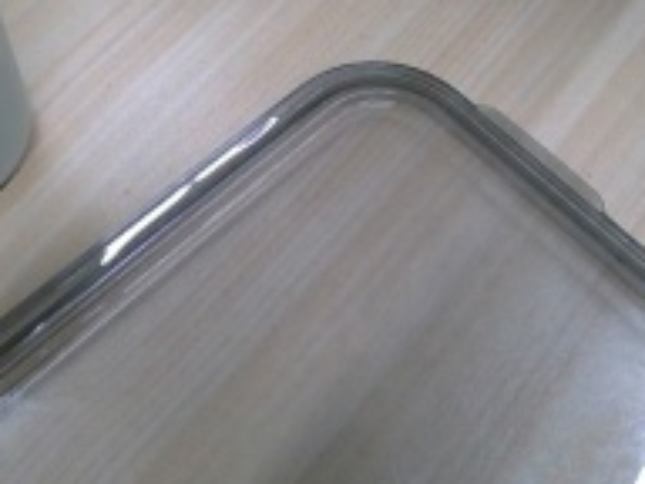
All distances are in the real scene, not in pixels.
What is the direct line distance between the spot at (152, 75) and the spot at (55, 243)? A rough figure will do. Answer: 55 mm
distance camera the spot at (435, 163)
A rough figure will do. Answer: 197 mm
How far off is the spot at (394, 294) from whoever took this picture? A rough figure will do. Answer: 180 mm
From the camera, how far is the spot at (152, 75)? A rough figure will do. Answer: 201 mm
Need the closer of the spot at (189, 391) and the spot at (592, 196) to the camera. Answer: The spot at (189, 391)
What's the range from the camera to the spot at (384, 173)? A rough figure will do. Answer: 194 mm
